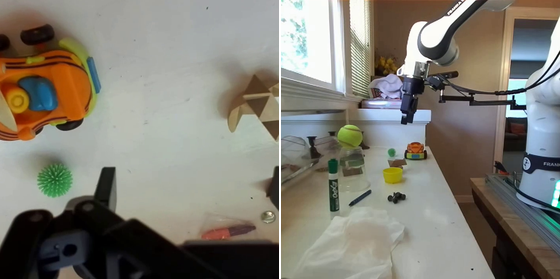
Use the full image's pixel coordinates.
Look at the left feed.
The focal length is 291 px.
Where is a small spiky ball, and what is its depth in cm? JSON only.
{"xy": [54, 181], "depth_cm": 32.3}
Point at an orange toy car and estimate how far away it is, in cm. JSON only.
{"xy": [31, 94], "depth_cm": 25.3}
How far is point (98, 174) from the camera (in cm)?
35.0
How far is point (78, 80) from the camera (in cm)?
24.2
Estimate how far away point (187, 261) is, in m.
0.076
